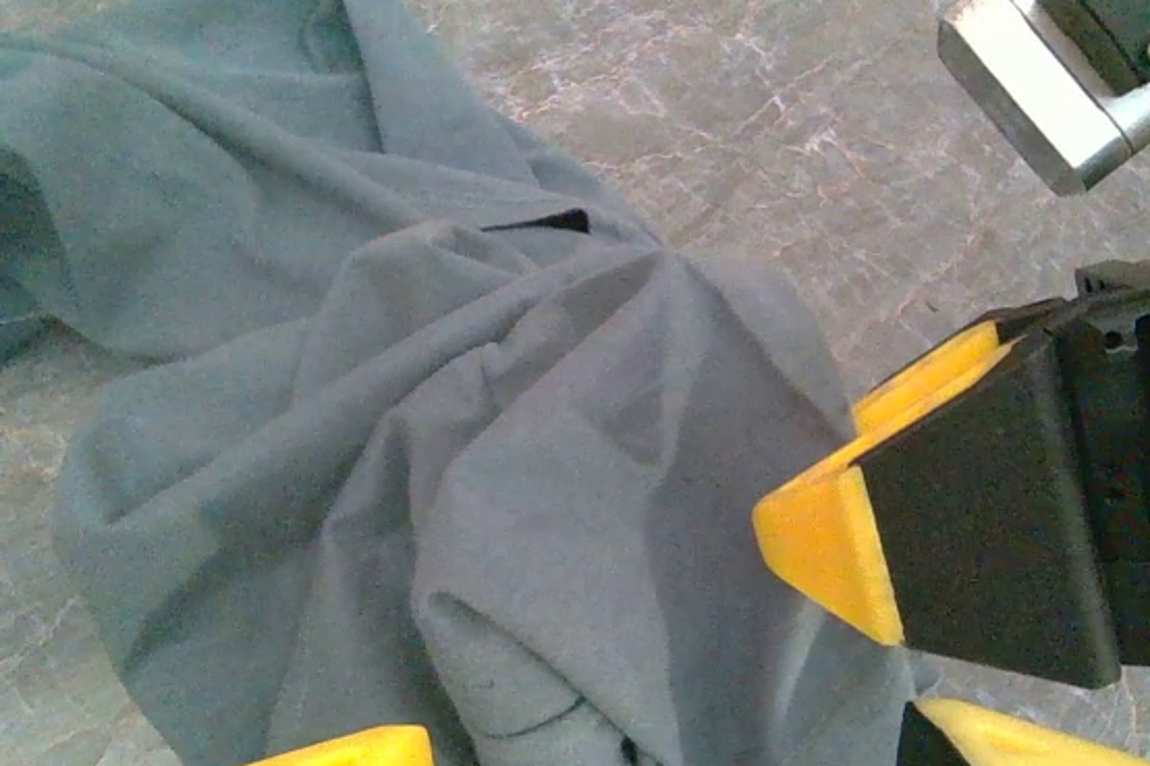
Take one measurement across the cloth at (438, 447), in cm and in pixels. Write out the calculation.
Physical size: about 18.2 cm
Edge pixels: (58, 537), (827, 355)
Size in the image = sqrt((827 - 58)^2 + (537 - 355)^2) = 790 px
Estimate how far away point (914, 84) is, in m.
0.456
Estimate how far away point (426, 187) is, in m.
0.305
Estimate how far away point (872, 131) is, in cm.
42.8
